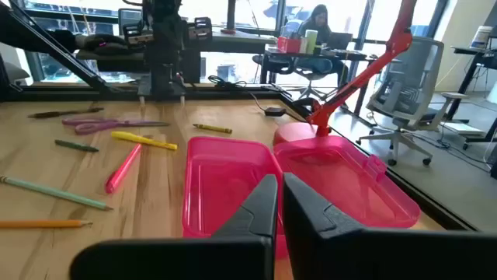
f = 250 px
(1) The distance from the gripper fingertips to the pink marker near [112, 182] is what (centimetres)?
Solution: The gap is 32.4 cm.
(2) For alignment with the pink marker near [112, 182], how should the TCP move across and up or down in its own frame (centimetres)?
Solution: It's 20.8 cm to the left and 12.3 cm down in the gripper's frame.
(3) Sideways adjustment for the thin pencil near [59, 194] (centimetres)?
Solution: That's 26.6 cm to the left.
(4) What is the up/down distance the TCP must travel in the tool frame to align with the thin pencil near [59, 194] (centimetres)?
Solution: It's 12.5 cm down.
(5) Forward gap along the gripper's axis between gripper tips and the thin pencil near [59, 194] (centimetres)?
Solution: Something like 18.8 cm.
